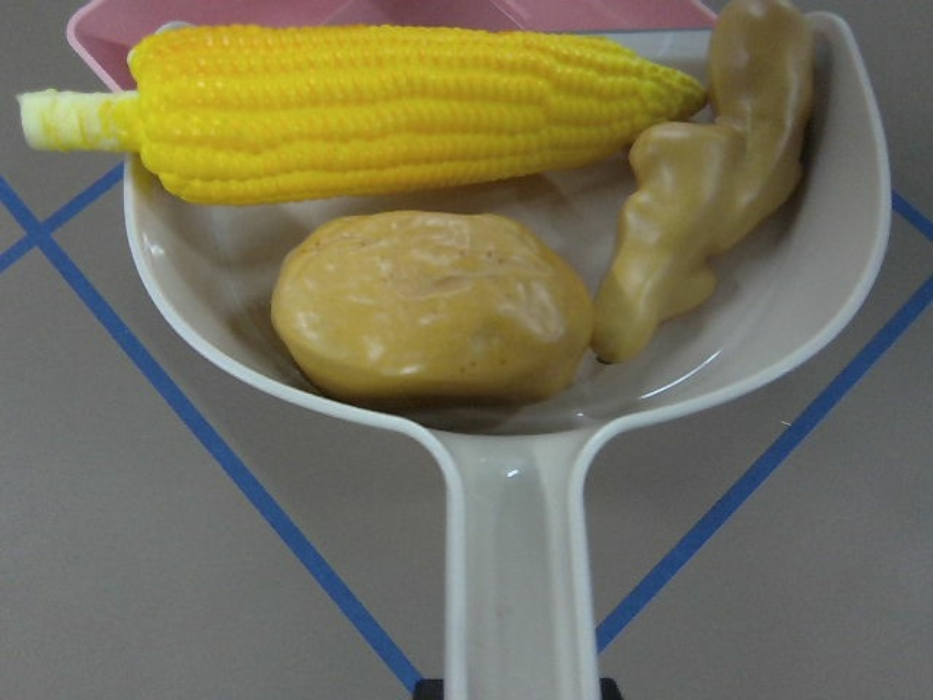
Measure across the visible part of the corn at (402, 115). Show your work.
True size ≈ 19.3 cm
Opposite edges: (22, 115), (690, 115)
Size in the image = 690 - 22 = 668 px
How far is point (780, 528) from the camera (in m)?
0.368
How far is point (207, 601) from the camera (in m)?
0.364
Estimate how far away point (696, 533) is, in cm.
36.8
